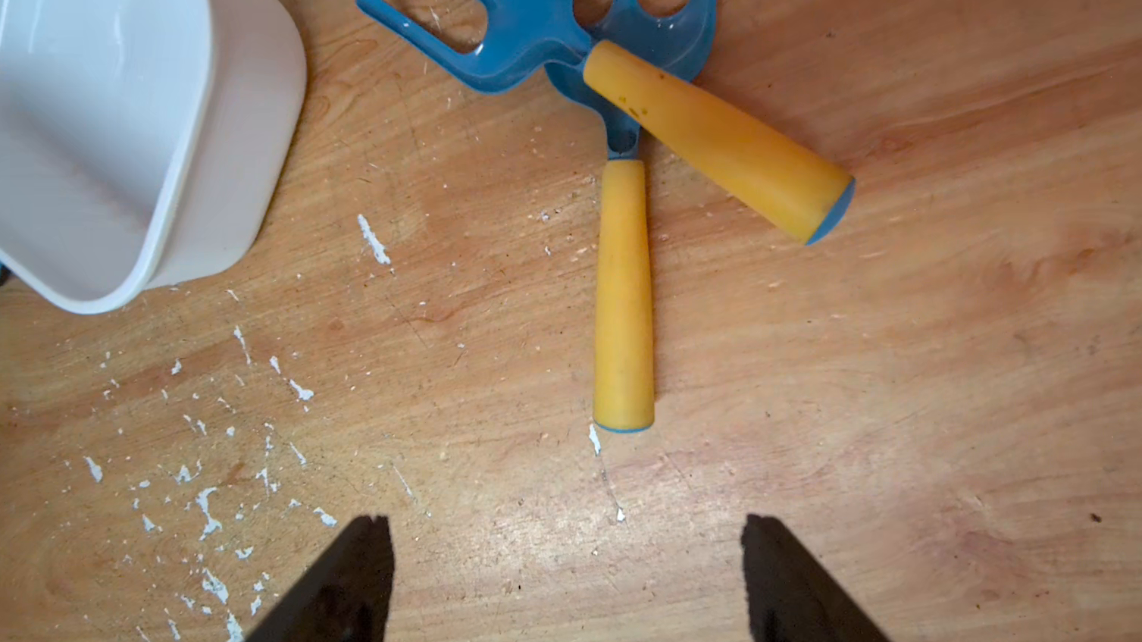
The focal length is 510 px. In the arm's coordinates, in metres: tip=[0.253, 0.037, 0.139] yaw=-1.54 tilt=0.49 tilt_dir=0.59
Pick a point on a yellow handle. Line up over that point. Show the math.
Yellow handle: pixel (755, 164)
Where the gripper would land: (663, 370)
Error right in the image ≈ 0.034 m
Error up in the image ≈ 0.076 m
Image right, in the arm's axes = (cos(yaw), sin(yaw)) = (cos(-1.54), sin(-1.54)) = (0.031, -1.000)
Image up, in the arm's axes = (-sin(yaw), cos(yaw)) = (1.000, 0.031)
Move = error right * image right + error up * image up = 0.034 * (0.031, -1.000) + 0.076 * (1.000, 0.031) = (0.077, -0.032) m
Target = tip + move = (0.253, 0.037) + (0.077, -0.032) = (0.330, 0.005) m
Length of the move = sqrt(0.077^2 + (-0.032)^2) = 0.083 m
Lined up already (within 0.02 m)? 0.083 >= 0.02, so no
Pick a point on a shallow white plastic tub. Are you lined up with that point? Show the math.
Shallow white plastic tub: pixel (84, 69)
Where the gripper would land: (663, 370)
Error right in the image ≈ -0.346 m
Error up in the image ≈ 0.145 m
Image right, in the arm's axes = (cos(yaw), sin(yaw)) = (cos(-1.54), sin(-1.54)) = (0.031, -1.000)
Image up, in the arm's axes = (-sin(yaw), cos(yaw)) = (1.000, 0.031)
Move = error right * image right + error up * image up = -0.346 * (0.031, -1.000) + 0.145 * (1.000, 0.031) = (0.134, 0.350) m
Target = tip + move = (0.253, 0.037) + (0.134, 0.350) = (0.387, 0.387) m
Length of the move = sqrt(0.134^2 + 0.350^2) = 0.375 m
Lined up (within 0.02 m)? 0.375 >= 0.02, so no
